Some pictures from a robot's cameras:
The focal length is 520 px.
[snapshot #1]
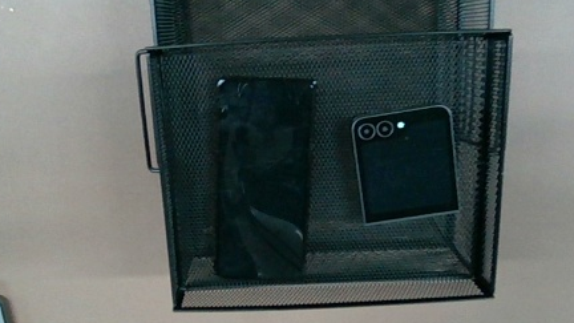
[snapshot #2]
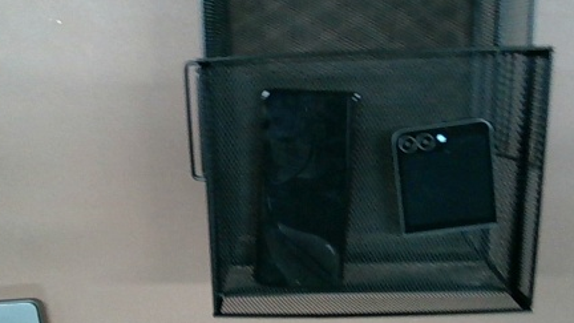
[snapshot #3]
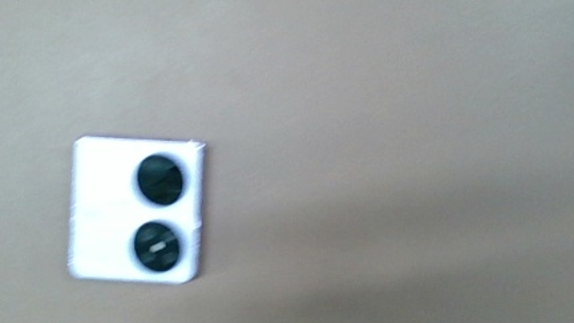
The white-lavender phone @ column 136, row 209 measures 0.079 metres across.
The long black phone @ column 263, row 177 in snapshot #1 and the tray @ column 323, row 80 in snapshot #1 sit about 0.083 metres from each other.
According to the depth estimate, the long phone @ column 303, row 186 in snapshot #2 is 0.391 metres from the camera.
